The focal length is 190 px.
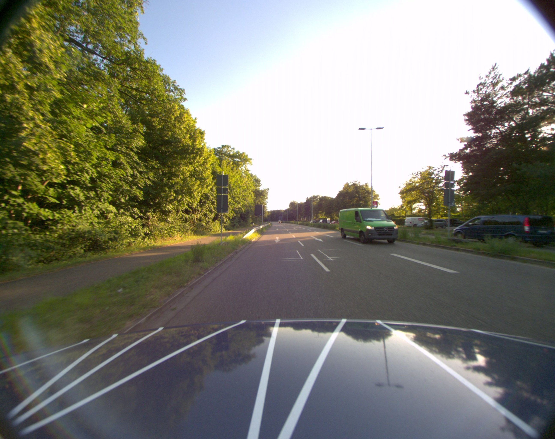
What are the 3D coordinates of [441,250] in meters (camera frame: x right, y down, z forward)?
(7.95, 1.40, 9.49)

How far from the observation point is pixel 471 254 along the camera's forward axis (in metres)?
8.05

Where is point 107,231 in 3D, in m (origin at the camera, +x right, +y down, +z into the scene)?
(-7.96, 0.44, 9.08)

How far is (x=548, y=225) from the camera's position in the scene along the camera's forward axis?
10083 mm

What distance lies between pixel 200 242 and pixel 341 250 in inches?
391

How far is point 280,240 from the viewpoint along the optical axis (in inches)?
647

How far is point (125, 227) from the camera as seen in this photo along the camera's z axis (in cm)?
986

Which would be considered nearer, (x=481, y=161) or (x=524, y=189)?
(x=481, y=161)

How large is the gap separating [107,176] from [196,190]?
17.7 feet

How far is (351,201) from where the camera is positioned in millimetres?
56921

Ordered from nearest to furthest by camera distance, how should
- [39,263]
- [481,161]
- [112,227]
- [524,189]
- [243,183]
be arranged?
[39,263] → [112,227] → [481,161] → [524,189] → [243,183]

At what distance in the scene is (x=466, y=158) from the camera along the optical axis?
16739mm

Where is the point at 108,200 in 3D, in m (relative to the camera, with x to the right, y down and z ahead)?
(-7.76, -0.97, 8.87)

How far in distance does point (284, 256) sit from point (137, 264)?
19.1 ft

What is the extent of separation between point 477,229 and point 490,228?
3.12ft

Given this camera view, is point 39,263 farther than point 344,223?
No

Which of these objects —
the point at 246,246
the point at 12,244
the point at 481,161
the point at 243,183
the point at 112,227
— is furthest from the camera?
the point at 243,183

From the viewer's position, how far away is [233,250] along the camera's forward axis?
980 centimetres

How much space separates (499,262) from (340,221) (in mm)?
9993

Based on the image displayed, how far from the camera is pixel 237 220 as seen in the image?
121 ft

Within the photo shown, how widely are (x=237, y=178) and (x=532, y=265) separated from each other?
31.2m

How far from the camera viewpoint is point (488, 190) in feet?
55.0

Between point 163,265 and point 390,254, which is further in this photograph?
point 390,254
